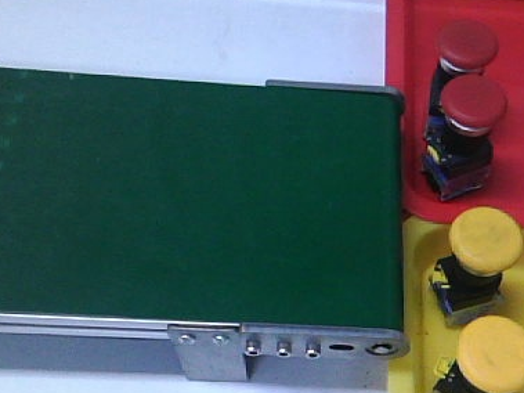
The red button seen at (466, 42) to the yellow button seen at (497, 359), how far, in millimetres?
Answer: Looks like 202 millimetres.
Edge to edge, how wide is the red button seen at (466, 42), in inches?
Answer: About 1.4 inches across.
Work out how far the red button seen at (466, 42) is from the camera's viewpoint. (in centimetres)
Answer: The red button seen at (466, 42) sits about 40.9 centimetres away.
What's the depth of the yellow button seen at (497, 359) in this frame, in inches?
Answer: I'd say 12.4 inches.
